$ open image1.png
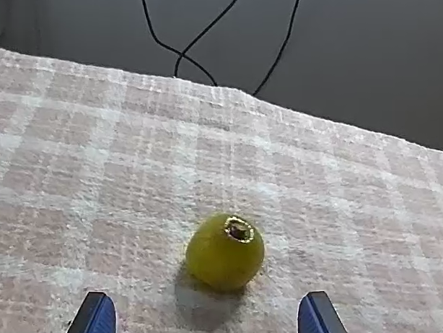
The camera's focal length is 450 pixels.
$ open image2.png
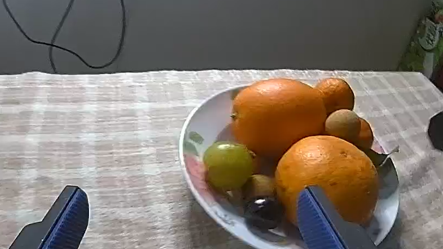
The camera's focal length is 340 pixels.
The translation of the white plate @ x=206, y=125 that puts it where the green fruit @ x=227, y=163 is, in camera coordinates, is 1.2cm right, 2.0cm down and 5.3cm back.
